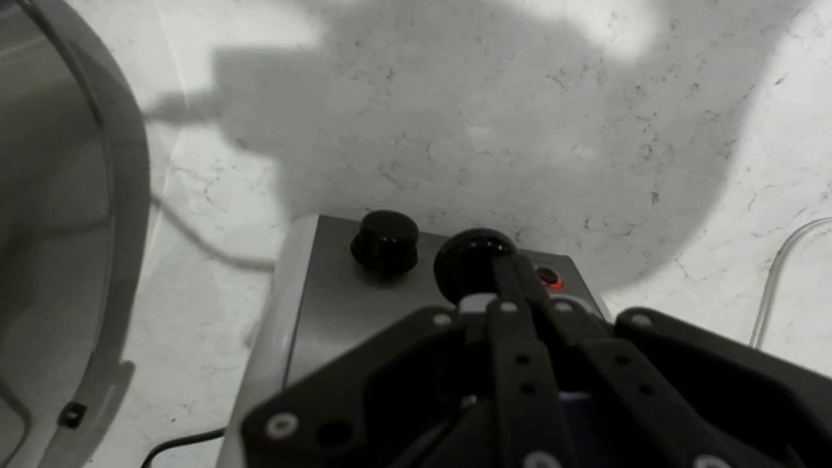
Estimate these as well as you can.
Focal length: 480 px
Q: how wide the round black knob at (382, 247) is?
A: around 0.03 meters
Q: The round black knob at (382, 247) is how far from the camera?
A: around 0.20 meters
